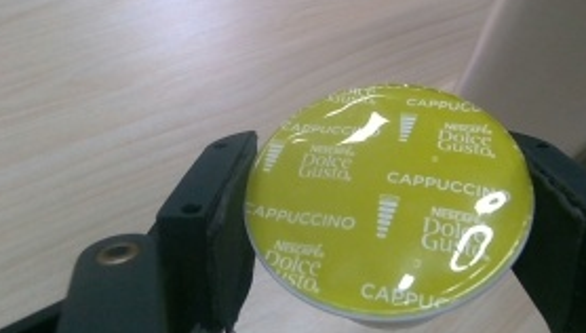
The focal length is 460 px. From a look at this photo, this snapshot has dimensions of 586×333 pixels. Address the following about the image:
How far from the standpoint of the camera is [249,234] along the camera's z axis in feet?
0.26

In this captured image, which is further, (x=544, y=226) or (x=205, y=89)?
(x=205, y=89)

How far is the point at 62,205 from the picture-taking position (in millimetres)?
218

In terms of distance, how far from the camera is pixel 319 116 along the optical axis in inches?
3.44

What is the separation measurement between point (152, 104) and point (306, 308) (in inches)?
5.52

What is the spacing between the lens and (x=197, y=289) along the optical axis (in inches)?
2.87

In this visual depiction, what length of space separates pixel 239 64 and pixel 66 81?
0.10 meters

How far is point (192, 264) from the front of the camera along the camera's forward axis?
71mm

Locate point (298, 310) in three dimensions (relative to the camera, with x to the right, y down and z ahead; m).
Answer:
(0.003, 0.061, 0.200)

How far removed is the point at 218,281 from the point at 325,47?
257 mm

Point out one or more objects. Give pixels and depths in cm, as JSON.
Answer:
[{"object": "yellow-green Cappuccino capsule", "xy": [388, 201], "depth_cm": 7.6}]

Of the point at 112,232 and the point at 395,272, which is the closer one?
the point at 395,272

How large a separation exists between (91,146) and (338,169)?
0.19m

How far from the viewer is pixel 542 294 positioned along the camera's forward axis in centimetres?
7.9

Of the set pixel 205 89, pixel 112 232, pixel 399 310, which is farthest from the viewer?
pixel 205 89

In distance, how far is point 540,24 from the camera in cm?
15.8

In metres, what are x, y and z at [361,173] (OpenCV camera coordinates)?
(0.012, 0.001, 0.080)

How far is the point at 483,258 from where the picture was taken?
71mm
